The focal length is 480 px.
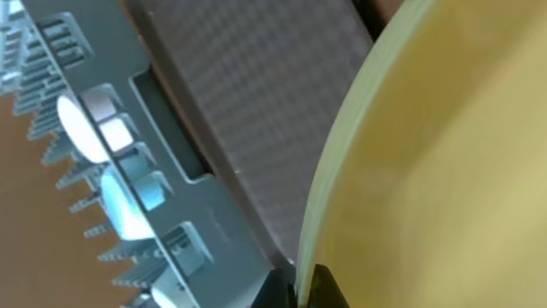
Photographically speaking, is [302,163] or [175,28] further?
[175,28]

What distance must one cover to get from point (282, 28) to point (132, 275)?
0.620 m

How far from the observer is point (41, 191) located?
1.101m

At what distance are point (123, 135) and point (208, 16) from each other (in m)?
0.198

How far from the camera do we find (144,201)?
1.840ft

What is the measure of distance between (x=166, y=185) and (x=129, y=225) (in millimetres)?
76

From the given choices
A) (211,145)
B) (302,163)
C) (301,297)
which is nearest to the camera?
(301,297)

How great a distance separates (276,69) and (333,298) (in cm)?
34.6

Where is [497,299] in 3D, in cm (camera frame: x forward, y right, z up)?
(14.0, 6.6, -4.3)

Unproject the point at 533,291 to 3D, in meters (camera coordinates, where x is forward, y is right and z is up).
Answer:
(0.144, 0.080, -0.042)

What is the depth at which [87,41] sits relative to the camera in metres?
0.556

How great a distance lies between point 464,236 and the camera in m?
0.128

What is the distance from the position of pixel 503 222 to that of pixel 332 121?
0.850 ft

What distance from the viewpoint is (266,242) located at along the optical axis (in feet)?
1.909

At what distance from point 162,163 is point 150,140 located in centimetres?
3.1

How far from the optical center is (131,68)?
574 millimetres

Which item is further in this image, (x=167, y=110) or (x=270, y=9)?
(x=167, y=110)

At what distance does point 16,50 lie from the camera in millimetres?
757

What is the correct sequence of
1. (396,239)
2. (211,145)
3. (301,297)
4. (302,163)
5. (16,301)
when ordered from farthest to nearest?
(16,301) → (211,145) → (302,163) → (396,239) → (301,297)

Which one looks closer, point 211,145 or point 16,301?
point 211,145

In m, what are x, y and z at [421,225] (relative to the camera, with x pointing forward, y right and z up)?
(0.119, 0.037, -0.018)

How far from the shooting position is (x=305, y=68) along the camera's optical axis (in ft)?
1.245

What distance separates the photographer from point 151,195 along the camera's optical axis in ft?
1.859
